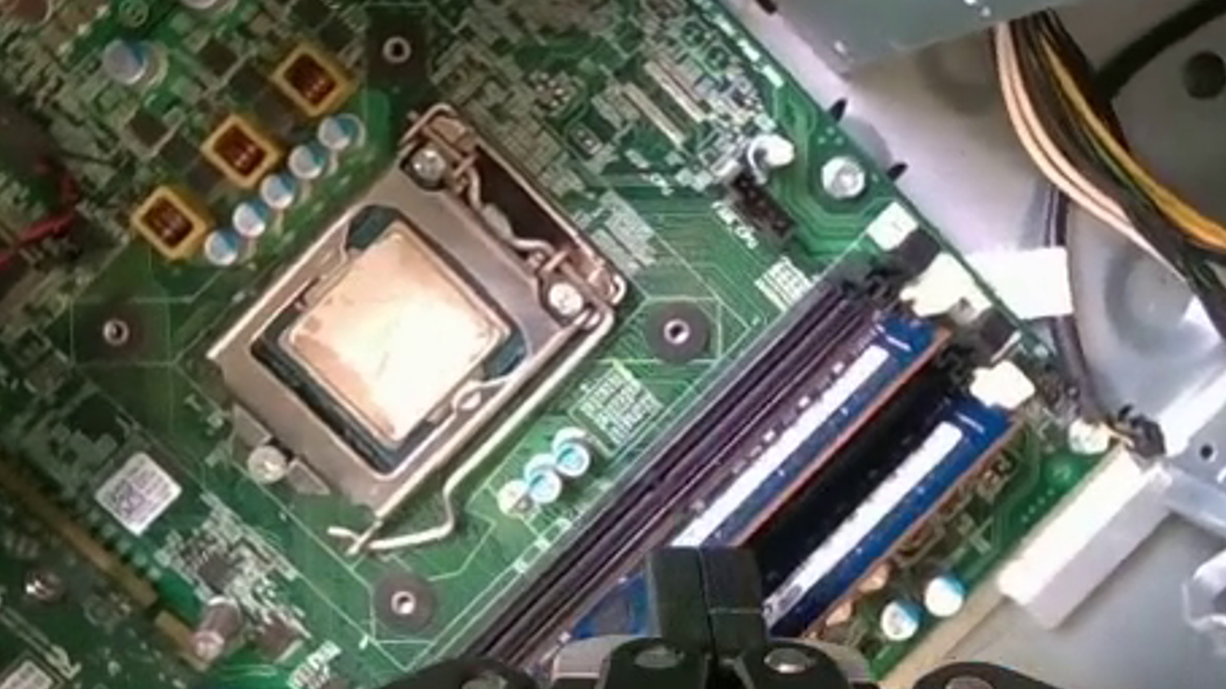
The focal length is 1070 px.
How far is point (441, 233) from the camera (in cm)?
19.9
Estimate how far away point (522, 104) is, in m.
0.201
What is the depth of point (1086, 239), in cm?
22.0
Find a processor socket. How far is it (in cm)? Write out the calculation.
Position in the image: (452, 301)
Edge pixels: (297, 458), (541, 197)
Apparent span = √((541 − 297)² + (458 − 197)²) = 357 px
Real span ≈ 6.7 cm
Depth = focal length × real span ÷ apparent span = 1070 × 6.7 ÷ 357 = 20.1 cm
